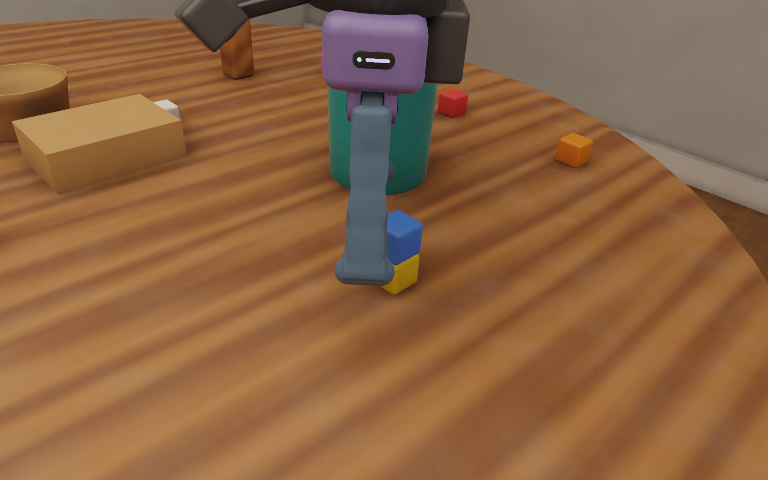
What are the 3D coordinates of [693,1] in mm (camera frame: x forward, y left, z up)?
(1945, -1049, 809)

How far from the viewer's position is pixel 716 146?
2.059 metres

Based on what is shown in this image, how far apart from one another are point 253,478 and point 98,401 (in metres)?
0.095

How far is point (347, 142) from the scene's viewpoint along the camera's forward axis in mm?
458

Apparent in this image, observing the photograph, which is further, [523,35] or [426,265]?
[523,35]

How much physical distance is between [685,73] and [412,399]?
7.052 ft

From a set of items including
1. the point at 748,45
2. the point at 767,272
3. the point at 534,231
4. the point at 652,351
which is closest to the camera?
the point at 652,351

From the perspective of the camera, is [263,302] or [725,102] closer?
[263,302]

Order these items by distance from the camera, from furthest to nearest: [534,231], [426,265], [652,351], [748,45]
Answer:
[748,45]
[534,231]
[426,265]
[652,351]

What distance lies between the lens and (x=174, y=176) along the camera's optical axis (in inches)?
19.18

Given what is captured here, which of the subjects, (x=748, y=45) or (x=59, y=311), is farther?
(x=748, y=45)

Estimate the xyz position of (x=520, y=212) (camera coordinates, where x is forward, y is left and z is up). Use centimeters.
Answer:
(46.7, -11.1, 2.2)

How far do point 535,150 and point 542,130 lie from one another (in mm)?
54

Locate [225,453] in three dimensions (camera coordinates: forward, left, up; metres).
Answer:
(0.270, 0.075, -0.100)

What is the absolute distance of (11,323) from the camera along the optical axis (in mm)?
333

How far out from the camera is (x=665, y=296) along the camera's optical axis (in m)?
0.385

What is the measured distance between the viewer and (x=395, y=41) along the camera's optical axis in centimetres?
25.3

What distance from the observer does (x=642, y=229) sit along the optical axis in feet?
1.491

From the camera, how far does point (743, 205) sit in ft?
6.684

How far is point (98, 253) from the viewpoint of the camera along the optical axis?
0.393m

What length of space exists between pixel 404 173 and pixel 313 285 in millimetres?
141

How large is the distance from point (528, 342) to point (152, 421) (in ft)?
0.691

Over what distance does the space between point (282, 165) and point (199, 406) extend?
0.269 meters
